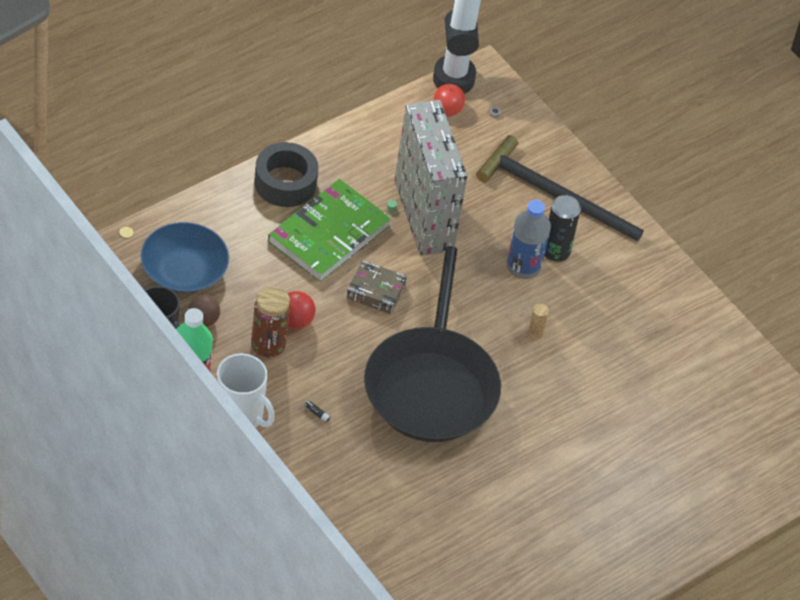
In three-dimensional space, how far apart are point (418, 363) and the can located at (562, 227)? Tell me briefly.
1.2 ft or so.

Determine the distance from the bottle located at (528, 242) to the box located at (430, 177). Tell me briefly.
The distance is about 0.7 ft.

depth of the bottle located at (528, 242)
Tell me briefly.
Depth: 17.2 ft.

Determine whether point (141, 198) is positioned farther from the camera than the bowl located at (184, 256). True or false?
True

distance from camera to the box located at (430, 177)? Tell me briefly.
Estimated at 16.9 ft.

